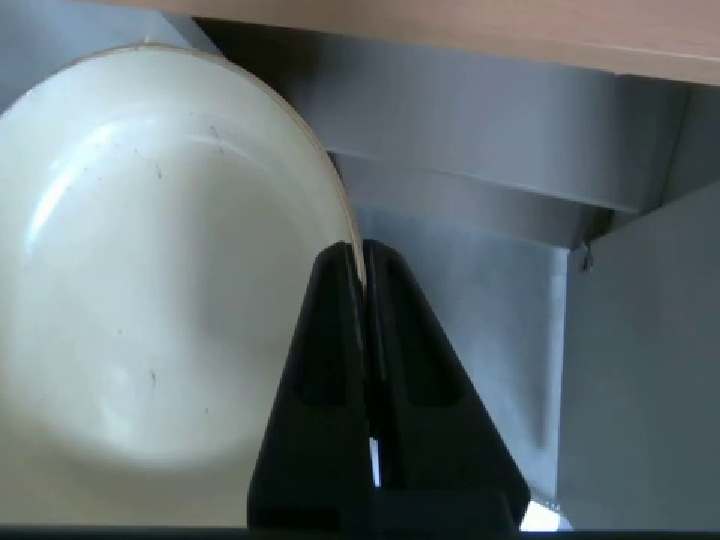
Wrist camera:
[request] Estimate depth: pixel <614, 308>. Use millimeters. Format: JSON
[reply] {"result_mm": 567}
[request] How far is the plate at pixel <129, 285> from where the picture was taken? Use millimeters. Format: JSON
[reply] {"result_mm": 178}
